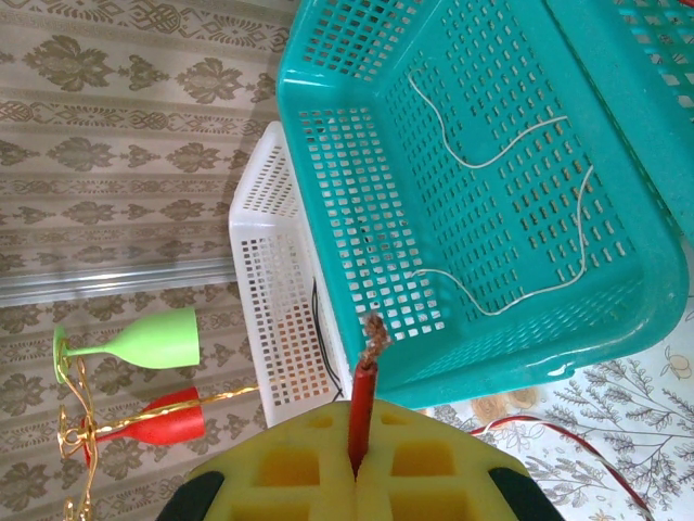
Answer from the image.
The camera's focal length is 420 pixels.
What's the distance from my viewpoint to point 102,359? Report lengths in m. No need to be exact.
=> 0.77 m from the camera.
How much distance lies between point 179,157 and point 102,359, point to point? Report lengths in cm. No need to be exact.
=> Straight line: 43 cm.
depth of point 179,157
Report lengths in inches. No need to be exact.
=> Around 23 in.
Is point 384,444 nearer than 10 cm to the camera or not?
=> Yes.
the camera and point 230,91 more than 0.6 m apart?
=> No.
